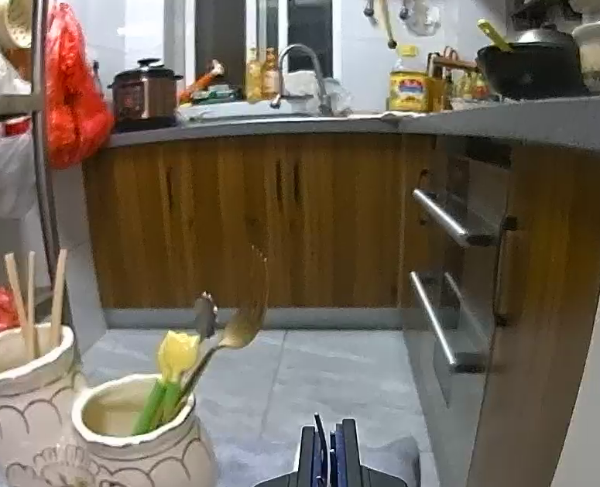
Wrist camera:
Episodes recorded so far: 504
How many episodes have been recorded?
504 episodes
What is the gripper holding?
The gripper isn't holding anything.
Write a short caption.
A robot gripper faces a kitchen with wooden cabinets, a grey counter and decorated ceramic pots in the foreground.
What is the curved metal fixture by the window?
Faucet
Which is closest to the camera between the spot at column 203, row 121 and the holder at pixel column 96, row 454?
The holder at pixel column 96, row 454.
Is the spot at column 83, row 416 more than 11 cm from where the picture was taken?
Yes.
